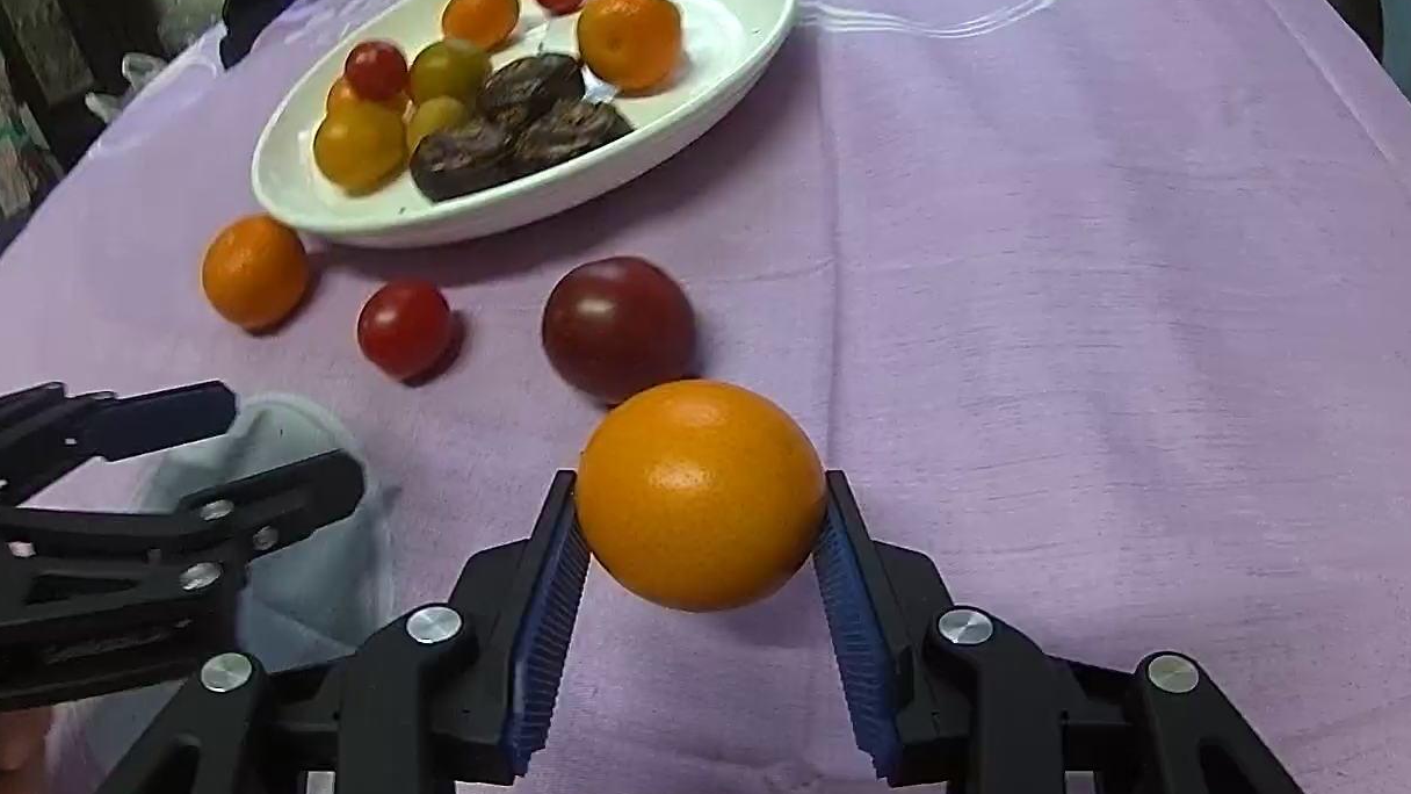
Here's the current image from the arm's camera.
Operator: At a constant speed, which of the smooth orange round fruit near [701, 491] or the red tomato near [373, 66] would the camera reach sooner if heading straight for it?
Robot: the smooth orange round fruit
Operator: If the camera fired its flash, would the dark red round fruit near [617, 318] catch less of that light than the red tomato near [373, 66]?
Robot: no
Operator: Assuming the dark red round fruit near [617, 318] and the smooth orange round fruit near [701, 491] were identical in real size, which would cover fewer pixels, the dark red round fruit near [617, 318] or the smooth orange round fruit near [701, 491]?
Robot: the dark red round fruit
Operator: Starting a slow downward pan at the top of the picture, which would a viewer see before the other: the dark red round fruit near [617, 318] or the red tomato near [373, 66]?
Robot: the red tomato
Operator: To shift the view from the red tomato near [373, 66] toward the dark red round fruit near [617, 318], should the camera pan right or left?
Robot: right
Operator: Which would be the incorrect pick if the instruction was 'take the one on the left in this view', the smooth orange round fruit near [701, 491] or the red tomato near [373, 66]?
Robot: the smooth orange round fruit
